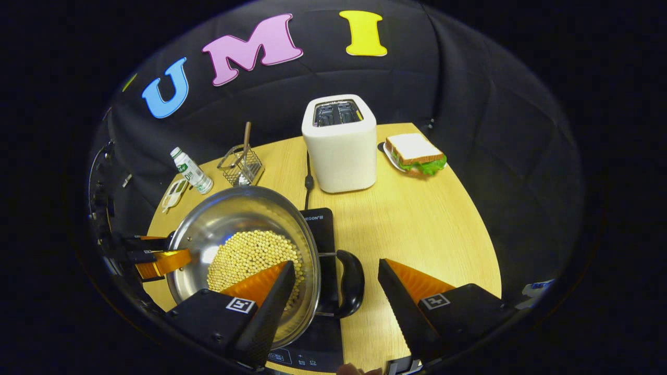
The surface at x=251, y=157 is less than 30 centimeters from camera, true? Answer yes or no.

no

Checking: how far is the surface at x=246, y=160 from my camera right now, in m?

About 0.397 meters.

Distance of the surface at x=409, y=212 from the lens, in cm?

Around 29.0 centimeters.

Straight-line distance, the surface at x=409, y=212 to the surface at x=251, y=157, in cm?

About 41.7 centimeters, straight-line.

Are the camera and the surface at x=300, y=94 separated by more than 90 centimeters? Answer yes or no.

no

